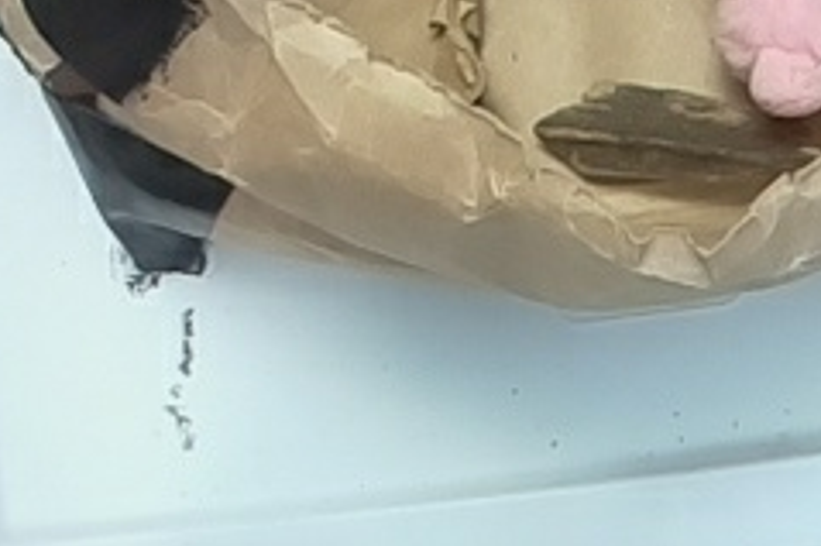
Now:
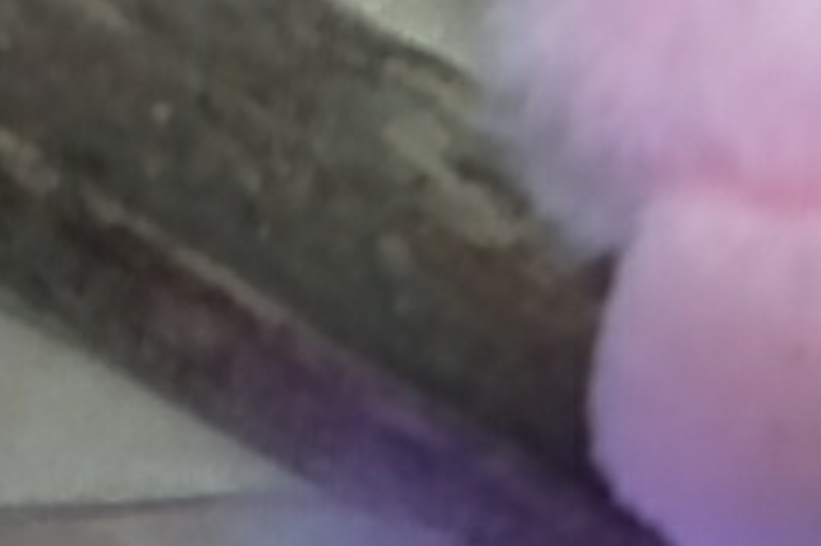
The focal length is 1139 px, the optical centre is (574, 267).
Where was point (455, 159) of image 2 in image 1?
[698, 98]
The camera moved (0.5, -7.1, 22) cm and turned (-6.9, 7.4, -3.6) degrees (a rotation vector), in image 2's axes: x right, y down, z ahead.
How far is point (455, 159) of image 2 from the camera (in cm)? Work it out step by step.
Match in image 1: (698, 98)
Lens distortion: small
Corrected for the turn = (698, 98) rotated by (6.9, -7.4, 3.6) degrees = (567, -40)
Shift in y = -40 - 159 = -199 px
Pixels from centre = -40 - 267 = -307 px
Depth = (focal length × move down - pixels from centre × move ahead) / shift = (1139 × (-7.1) - (-307) × 22) / (-199) = (-8086.9 - (-6754)) / (-199) = -1332.9 / (-199) = 6.7 cm
